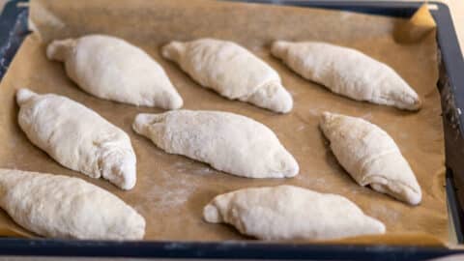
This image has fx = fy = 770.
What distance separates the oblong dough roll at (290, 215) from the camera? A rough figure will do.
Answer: Seen from the camera, the oblong dough roll at (290, 215) lies at a depth of 62 centimeters.
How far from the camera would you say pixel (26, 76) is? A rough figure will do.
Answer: The camera is separated from pixel (26, 76) by 78 centimeters.
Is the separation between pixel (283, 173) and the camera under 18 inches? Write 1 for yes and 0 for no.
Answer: 0
